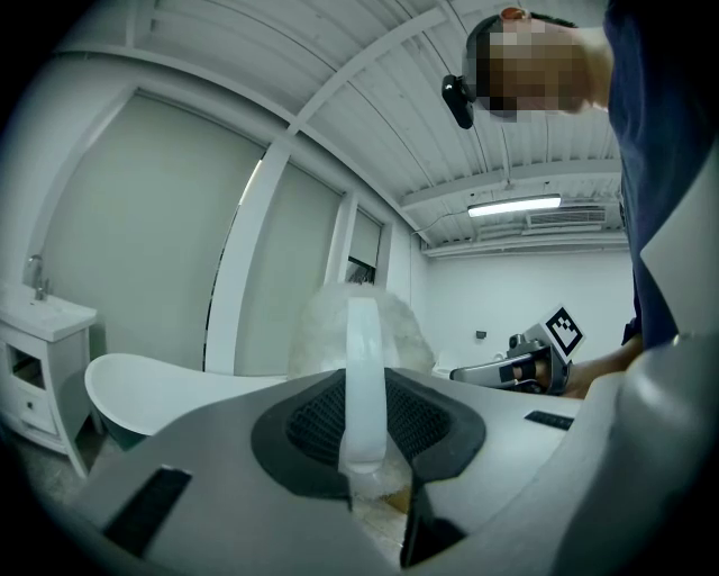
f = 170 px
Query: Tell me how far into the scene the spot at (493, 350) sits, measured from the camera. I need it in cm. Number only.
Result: 232.7
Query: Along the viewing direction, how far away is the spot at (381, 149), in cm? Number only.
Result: 152.3
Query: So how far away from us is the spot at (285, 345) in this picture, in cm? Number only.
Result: 142.3
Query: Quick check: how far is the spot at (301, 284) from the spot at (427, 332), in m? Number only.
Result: 2.563
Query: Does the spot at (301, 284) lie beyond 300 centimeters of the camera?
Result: no
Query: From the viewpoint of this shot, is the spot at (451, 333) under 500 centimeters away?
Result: yes
